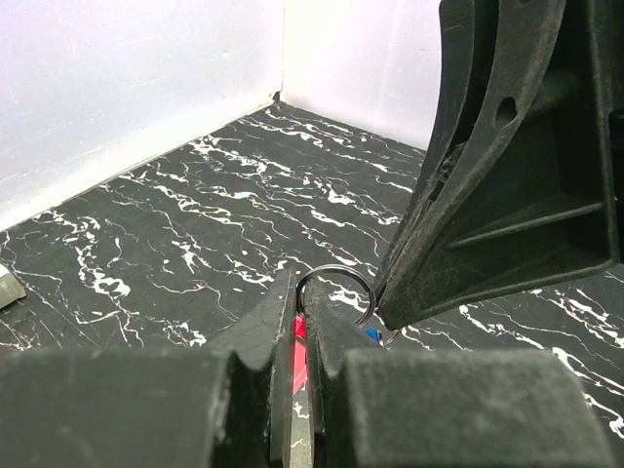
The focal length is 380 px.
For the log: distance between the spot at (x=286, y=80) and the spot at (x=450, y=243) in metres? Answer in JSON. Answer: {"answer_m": 0.814}
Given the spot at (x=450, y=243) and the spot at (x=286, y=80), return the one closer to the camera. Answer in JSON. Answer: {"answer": "spot at (x=450, y=243)"}
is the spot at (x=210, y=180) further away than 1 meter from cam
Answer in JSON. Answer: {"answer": false}
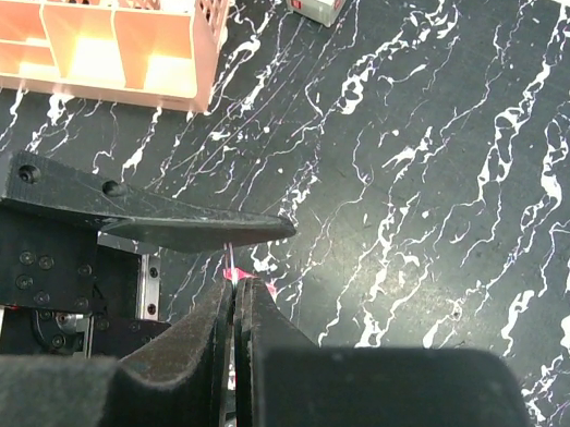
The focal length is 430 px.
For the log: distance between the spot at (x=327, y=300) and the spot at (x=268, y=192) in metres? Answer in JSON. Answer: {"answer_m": 0.129}
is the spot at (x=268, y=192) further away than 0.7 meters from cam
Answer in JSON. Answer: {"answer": false}
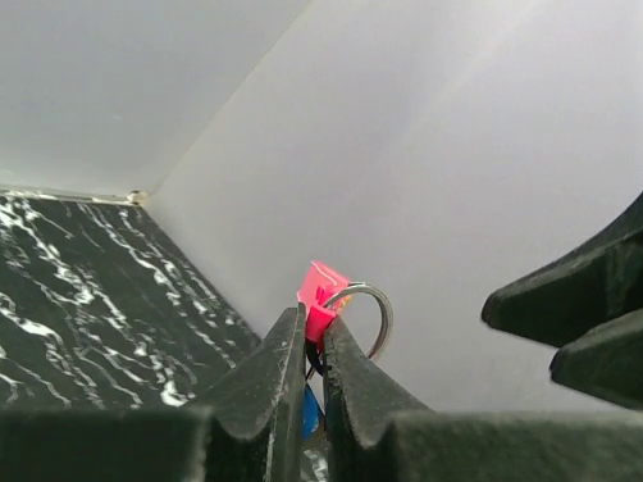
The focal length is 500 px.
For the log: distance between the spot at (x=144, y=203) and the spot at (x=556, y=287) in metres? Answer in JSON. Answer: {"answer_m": 0.728}
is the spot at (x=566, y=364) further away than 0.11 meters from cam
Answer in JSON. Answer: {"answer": true}
